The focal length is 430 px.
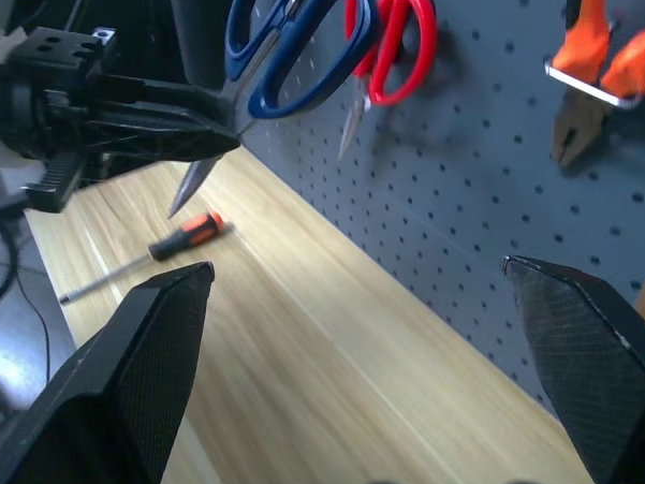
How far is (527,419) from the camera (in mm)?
335

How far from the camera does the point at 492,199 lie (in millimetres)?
291

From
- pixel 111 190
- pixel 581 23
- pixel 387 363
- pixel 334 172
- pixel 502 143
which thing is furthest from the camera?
pixel 111 190

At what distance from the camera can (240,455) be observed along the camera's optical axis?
31.6cm

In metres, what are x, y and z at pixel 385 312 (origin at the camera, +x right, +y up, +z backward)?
(0.061, -0.069, -0.409)

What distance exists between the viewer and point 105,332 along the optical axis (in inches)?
2.72

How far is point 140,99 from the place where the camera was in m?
0.205

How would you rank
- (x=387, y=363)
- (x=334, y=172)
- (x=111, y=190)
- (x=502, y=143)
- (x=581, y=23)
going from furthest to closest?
(x=111, y=190) > (x=334, y=172) > (x=387, y=363) > (x=502, y=143) > (x=581, y=23)

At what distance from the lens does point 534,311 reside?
92mm

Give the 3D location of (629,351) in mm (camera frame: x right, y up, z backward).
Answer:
(47, -17, -64)

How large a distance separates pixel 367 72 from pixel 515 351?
0.808ft

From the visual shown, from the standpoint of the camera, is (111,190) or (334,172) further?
(111,190)

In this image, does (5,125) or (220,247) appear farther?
(220,247)

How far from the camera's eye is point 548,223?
0.263m

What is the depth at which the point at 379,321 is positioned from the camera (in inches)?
15.83

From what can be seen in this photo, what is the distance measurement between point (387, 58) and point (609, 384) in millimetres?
243

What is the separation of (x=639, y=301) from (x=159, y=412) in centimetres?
22.2

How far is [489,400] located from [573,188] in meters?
0.193

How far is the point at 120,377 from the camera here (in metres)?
0.062

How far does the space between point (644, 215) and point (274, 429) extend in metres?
0.284

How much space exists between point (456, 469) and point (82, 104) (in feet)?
1.089

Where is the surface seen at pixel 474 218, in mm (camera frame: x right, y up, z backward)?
(113, 17, -313)
